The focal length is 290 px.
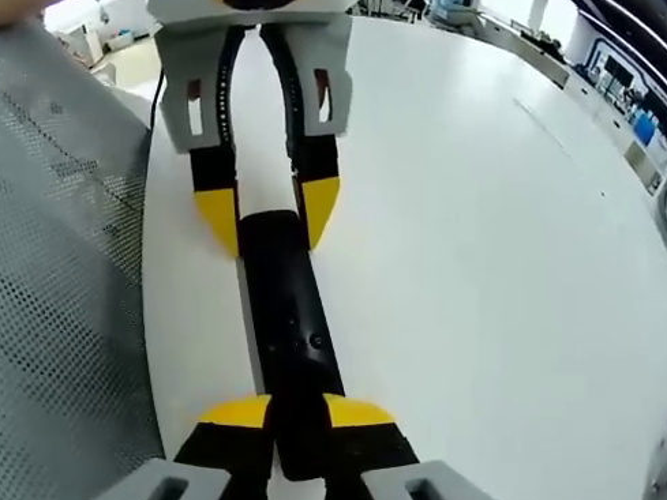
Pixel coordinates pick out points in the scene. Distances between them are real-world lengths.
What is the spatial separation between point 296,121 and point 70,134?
17.5cm

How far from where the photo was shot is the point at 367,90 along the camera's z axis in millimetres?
308

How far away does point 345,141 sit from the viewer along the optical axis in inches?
9.60

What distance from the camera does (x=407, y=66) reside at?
0.381 meters

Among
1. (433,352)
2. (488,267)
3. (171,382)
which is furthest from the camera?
(488,267)

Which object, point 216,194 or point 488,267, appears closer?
point 216,194

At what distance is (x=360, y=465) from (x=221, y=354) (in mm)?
105

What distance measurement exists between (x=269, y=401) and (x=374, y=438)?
0.145ft

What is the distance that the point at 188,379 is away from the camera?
0.129 metres

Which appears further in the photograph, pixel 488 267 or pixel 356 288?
pixel 488 267

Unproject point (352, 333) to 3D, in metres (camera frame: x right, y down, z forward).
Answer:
(0.011, 0.046, 0.155)

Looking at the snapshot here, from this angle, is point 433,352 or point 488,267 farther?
point 488,267

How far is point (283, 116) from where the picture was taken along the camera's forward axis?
257mm

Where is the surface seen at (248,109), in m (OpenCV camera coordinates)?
(-0.082, -0.146, 0.260)

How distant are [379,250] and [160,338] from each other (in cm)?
14.7

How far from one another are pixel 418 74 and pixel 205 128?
14.90 inches

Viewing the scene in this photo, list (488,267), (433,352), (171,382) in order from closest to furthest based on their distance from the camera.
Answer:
(171,382) → (433,352) → (488,267)

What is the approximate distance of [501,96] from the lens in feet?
1.294

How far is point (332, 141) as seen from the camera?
0.139 metres

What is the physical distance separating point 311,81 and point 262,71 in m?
0.263

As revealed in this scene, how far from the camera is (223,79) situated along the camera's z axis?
11.2 centimetres

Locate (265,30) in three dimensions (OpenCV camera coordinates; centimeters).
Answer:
(-2.8, -10.7, 10.6)

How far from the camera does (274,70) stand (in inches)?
12.62
